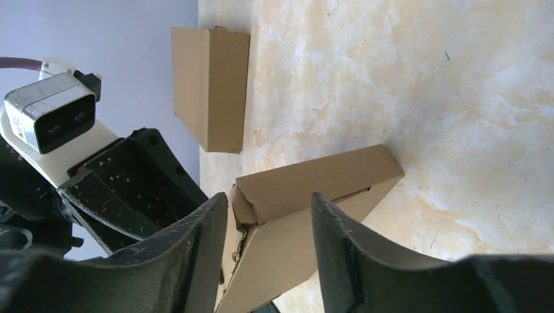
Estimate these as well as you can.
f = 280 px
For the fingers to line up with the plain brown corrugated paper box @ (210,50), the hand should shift 9cm left.
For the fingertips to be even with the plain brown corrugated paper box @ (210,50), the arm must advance 29cm.
